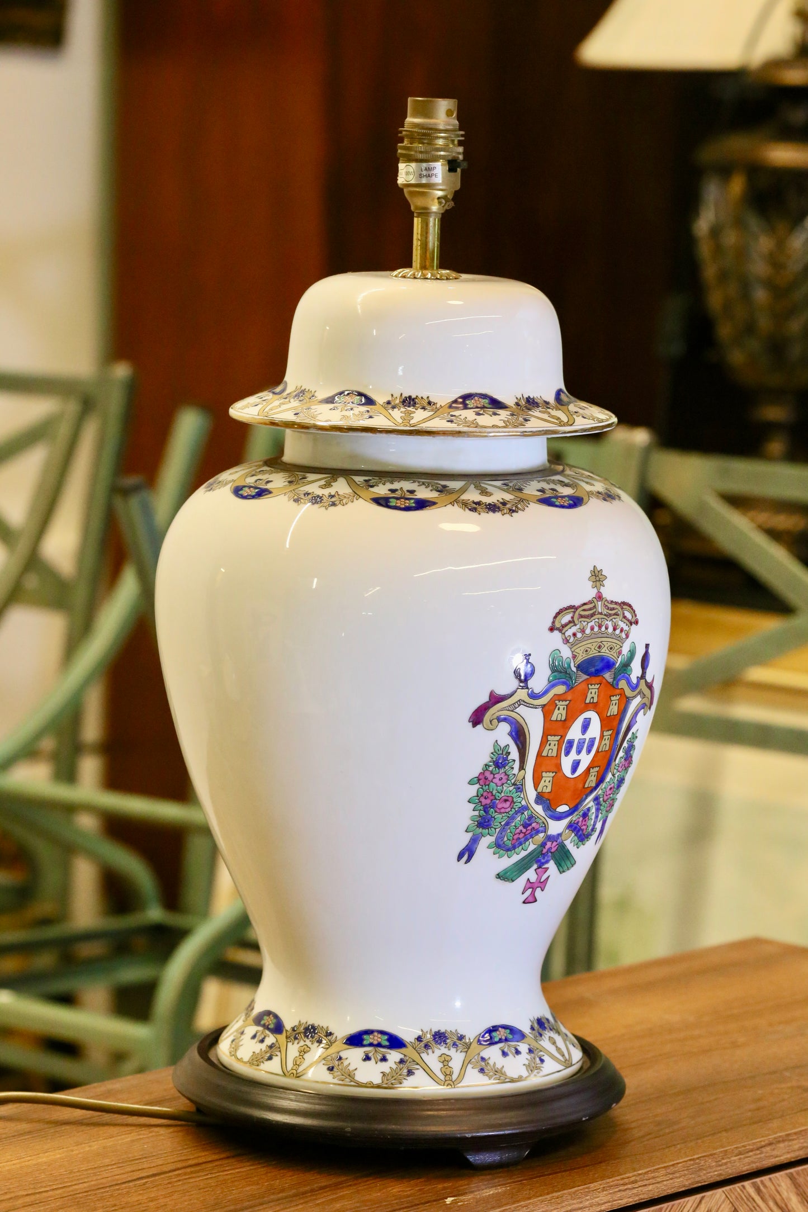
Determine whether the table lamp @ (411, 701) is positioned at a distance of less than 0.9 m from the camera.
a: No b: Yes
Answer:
a: No
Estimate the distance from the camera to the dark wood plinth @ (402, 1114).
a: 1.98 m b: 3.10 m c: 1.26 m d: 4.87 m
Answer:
c: 1.26 m
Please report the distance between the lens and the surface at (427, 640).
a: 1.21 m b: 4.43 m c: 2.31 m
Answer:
a: 1.21 m
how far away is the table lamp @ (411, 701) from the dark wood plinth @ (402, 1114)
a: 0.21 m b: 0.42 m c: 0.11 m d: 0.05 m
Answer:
a: 0.21 m
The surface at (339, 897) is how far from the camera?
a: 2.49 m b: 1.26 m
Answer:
b: 1.26 m
